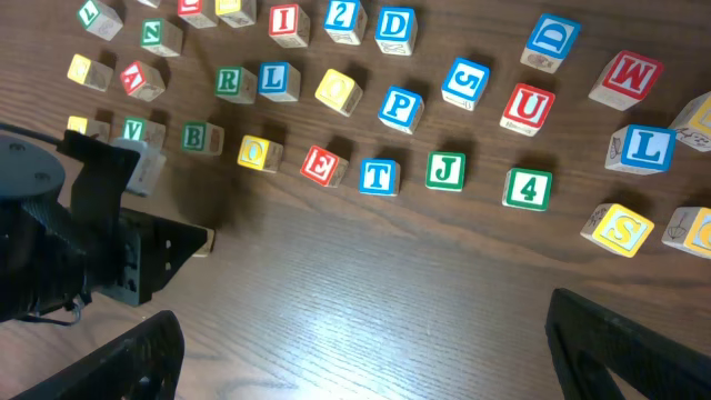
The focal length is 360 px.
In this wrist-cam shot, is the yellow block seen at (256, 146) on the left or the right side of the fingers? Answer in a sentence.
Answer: To bring the tool in line with the yellow block seen at (256, 146), nudge it left.
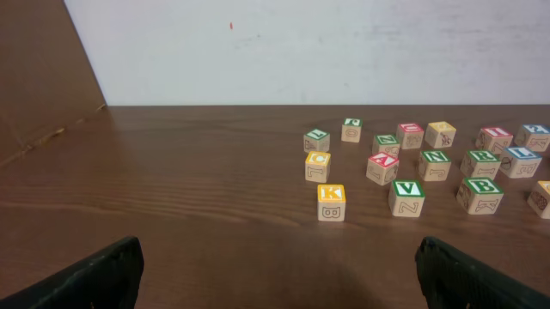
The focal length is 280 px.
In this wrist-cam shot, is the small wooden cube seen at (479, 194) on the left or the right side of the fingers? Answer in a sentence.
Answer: To bring the tool in line with the small wooden cube seen at (479, 194), nudge it right.
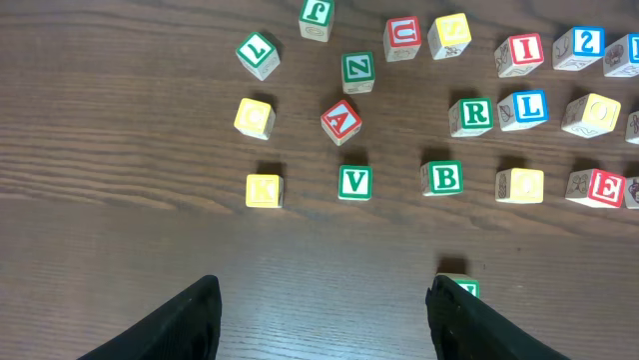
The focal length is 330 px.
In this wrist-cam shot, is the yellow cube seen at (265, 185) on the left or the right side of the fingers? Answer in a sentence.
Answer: To bring the tool in line with the yellow cube seen at (265, 185), nudge it left.
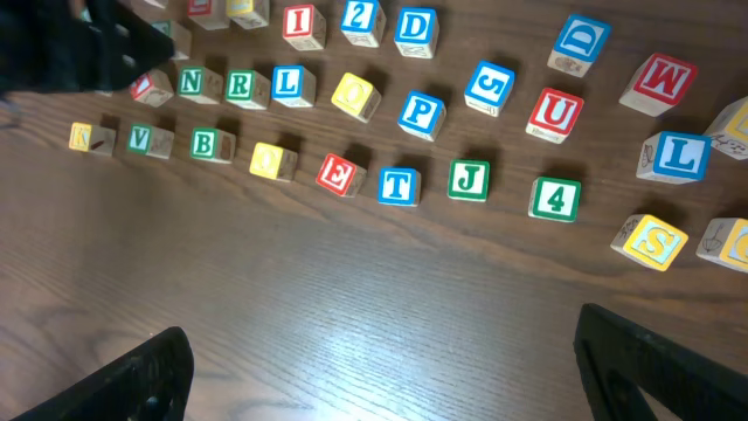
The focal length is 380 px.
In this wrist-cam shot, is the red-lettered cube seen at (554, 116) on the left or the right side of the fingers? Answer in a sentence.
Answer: To bring the tool in line with the red-lettered cube seen at (554, 116), nudge it right.
